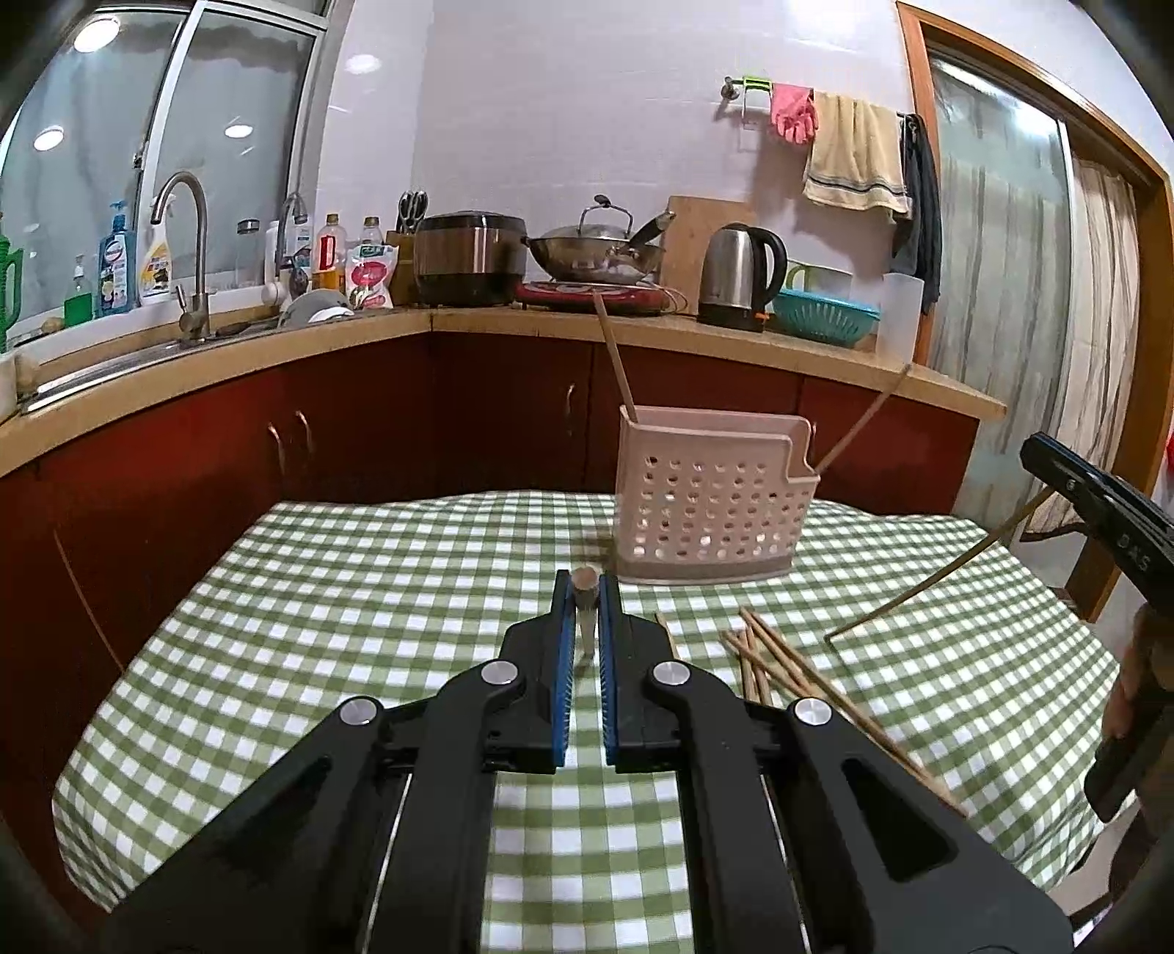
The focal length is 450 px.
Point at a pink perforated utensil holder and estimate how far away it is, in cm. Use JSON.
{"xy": [709, 507], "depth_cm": 37.2}
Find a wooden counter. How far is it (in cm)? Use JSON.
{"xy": [733, 340], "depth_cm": 69.8}
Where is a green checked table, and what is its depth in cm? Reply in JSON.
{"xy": [367, 588], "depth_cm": 35.8}
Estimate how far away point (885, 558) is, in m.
0.450
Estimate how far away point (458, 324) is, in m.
0.853
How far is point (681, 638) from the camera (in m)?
0.337
